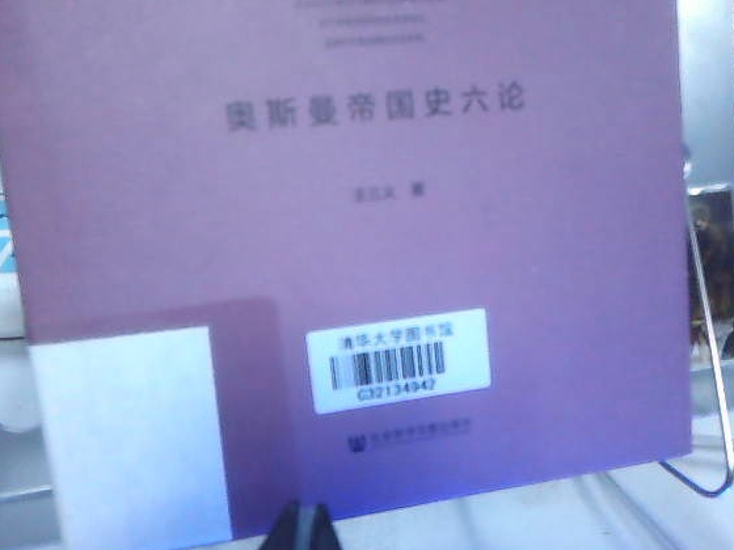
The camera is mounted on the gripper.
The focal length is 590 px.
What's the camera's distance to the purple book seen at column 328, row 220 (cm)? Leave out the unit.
12.3
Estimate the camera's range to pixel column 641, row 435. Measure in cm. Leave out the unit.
13.5
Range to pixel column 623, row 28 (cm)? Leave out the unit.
13.0
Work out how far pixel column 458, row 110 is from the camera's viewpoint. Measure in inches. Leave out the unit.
4.9
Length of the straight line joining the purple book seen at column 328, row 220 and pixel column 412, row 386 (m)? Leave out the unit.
0.040
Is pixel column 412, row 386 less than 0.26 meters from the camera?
yep
